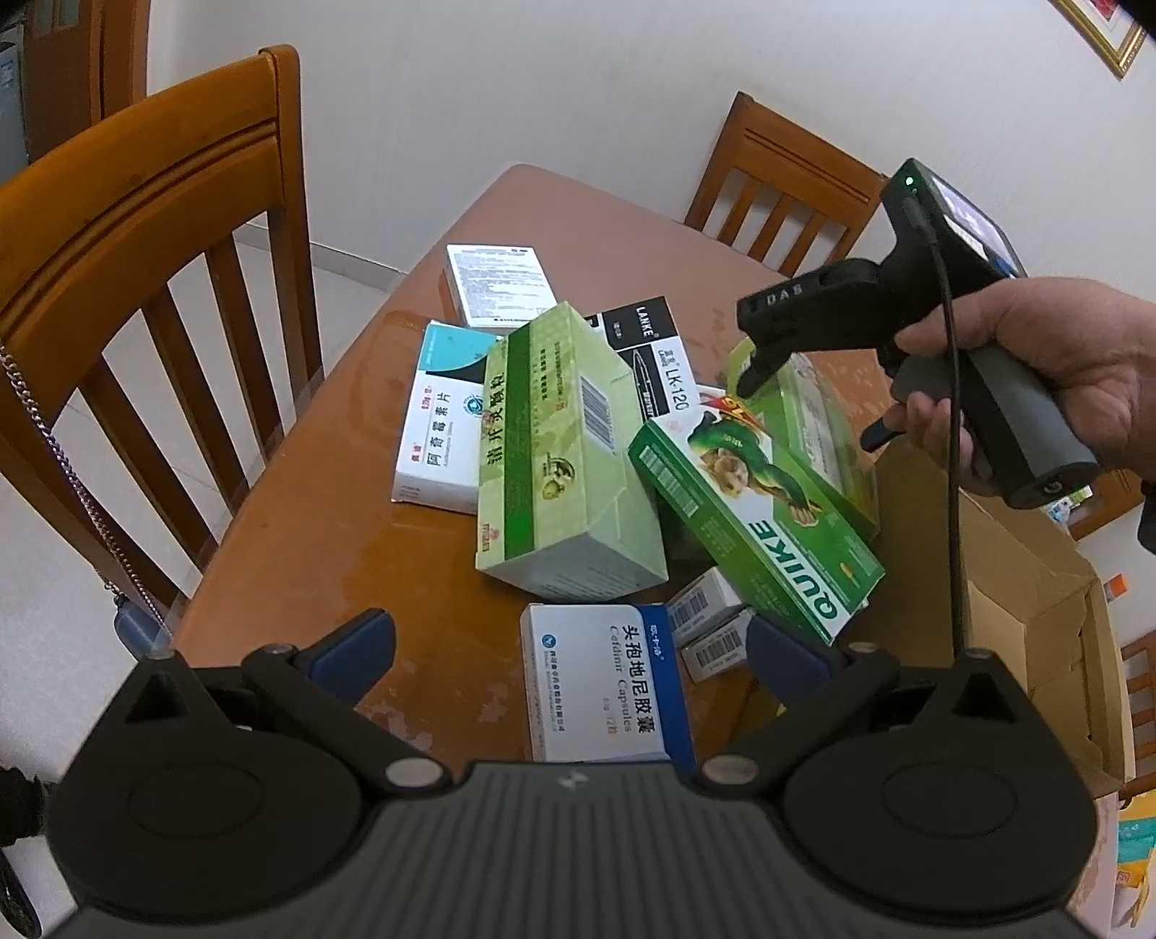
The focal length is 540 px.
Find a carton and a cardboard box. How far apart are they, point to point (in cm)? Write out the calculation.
Carton: at (768, 526), depth ≈ 22.6 cm
Cardboard box: at (568, 519), depth ≈ 20.5 cm
Offset in the image plane ≈ 8.8 cm
Depth offset = 22.6 - 20.5 = 2.1 cm
Total distance = sqrt(offset in the image plane^2 + depth offset^2) = sqrt(8.8^2 + 2.1^2) = 9.0 cm
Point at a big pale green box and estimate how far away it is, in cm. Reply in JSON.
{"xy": [796, 405], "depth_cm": 30.9}
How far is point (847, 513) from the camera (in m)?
0.291
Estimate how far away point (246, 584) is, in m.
0.218
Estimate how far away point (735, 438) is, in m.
0.257
